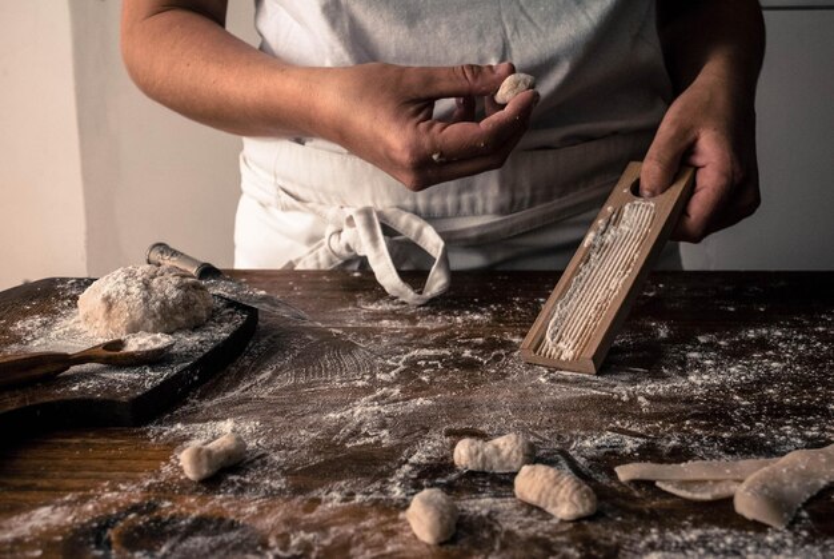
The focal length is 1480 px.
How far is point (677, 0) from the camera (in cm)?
153.0
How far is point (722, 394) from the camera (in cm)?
109.2
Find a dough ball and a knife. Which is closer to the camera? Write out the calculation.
Dough ball: pixel (144, 302), depth ≈ 117.5 cm
Knife: pixel (221, 282), depth ≈ 133.3 cm
Compare the depths: 117.5 < 133.3
Closer: dough ball
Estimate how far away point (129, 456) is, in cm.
100.8
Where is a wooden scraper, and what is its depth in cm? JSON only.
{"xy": [606, 274], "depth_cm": 117.8}
